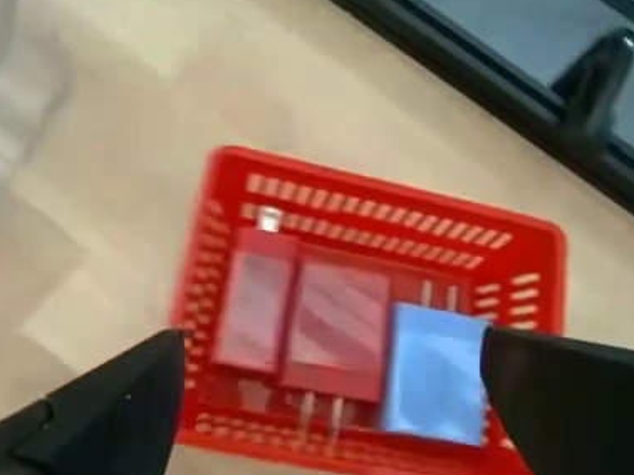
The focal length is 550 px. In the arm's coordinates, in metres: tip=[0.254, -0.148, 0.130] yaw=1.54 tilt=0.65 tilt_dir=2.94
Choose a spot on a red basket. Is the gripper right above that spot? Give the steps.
Red basket: pixel (413, 232)
Going straight down, the gripper lands at: (277, 386)
Gap right in the image ≈ 0.061 m
Gap up in the image ≈ 0.068 m
Image right, in the arm's axes = (cos(yaw), sin(yaw)) = (cos(1.54), sin(1.54)) = (0.031, 1.000)
Image up, in the arm's axes = (-sin(yaw), cos(yaw)) = (-1.000, 0.031)
Move = gap right × image right + gap up × image up = 0.061 × (0.031, 1.000) + 0.068 × (-1.000, 0.031) = (-0.066, 0.063) m
New position = tip + move = (0.254, -0.148) + (-0.066, 0.063) = (0.188, -0.085) m
Distance to move = √((-0.066)² + 0.063²) = 0.091 m
Lined up (within 0.02 m)? 0.091 ≥ 0.02, so no
